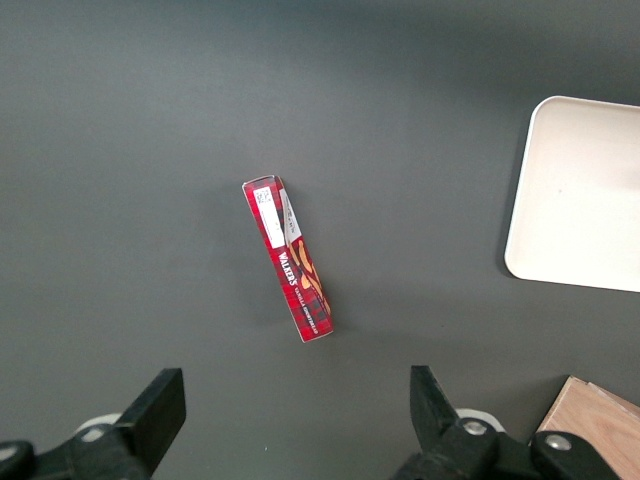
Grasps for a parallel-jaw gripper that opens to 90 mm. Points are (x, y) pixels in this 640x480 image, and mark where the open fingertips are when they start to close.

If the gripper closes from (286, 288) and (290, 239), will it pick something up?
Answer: No

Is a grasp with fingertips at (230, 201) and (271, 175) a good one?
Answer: No

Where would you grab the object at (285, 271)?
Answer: [[268, 265], [303, 253]]

